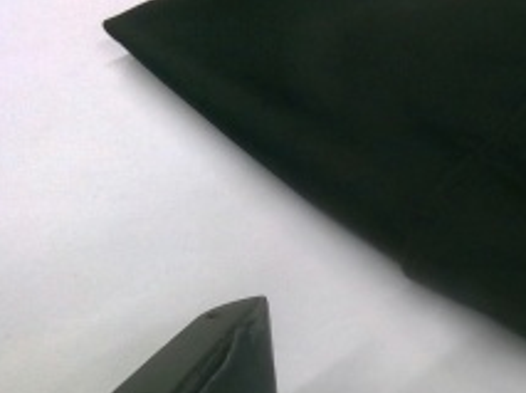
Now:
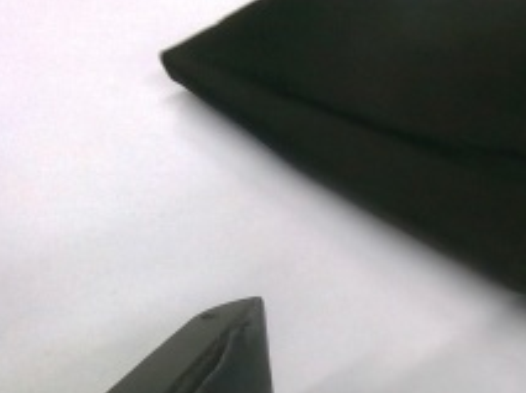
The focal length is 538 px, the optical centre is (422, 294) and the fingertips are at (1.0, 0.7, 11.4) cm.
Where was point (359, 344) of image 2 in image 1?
[343, 343]
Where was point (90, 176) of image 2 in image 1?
[51, 164]
